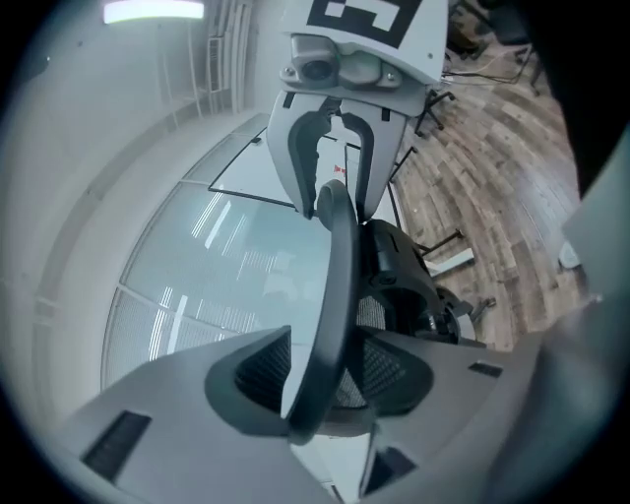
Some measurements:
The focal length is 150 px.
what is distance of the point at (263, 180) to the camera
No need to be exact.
89 centimetres.
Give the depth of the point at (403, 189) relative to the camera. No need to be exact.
160 centimetres.
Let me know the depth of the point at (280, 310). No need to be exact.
86 centimetres.
